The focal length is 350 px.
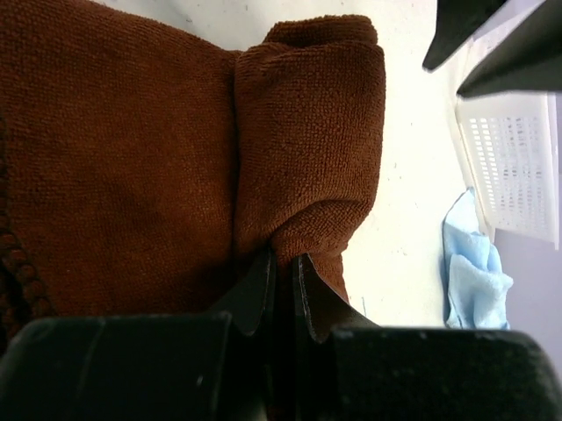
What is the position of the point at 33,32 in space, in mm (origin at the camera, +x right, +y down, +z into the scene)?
(-66, -48, 89)

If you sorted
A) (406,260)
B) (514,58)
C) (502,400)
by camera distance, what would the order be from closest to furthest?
(502,400), (514,58), (406,260)

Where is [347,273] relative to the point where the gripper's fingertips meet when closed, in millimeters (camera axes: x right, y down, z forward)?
(43, 22, 91)

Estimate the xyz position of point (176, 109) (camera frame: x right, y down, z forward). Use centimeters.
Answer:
(-4.1, -3.9, 12.6)

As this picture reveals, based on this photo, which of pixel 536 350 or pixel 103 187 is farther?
pixel 103 187

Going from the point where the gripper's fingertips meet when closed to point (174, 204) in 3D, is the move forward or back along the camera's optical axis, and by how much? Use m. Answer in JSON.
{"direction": "back", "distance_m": 0.028}

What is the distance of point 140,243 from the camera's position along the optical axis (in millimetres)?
111

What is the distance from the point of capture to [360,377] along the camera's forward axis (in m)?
0.031

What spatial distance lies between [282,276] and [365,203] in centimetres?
4.5

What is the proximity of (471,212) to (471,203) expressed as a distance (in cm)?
1.5

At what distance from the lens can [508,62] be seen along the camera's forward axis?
0.333 feet

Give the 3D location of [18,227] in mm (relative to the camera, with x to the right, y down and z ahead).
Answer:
(-67, 3, 85)

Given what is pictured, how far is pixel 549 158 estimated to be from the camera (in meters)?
0.443

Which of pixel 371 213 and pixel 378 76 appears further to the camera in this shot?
pixel 371 213

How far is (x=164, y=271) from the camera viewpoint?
0.381 feet

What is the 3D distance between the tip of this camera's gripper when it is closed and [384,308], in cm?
17.0

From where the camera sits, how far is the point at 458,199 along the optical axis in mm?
477

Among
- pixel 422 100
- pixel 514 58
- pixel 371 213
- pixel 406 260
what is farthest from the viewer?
pixel 422 100

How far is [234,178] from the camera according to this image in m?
0.143

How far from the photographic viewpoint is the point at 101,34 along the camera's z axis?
0.102m

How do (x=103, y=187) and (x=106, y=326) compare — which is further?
(x=103, y=187)

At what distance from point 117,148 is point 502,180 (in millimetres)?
567

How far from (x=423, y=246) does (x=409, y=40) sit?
213mm

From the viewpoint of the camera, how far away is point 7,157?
84 millimetres

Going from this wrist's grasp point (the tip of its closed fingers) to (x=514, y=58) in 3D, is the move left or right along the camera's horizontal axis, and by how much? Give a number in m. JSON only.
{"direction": "right", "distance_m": 0.067}

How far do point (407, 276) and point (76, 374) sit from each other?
0.329 meters

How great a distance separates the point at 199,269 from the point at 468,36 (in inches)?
4.61
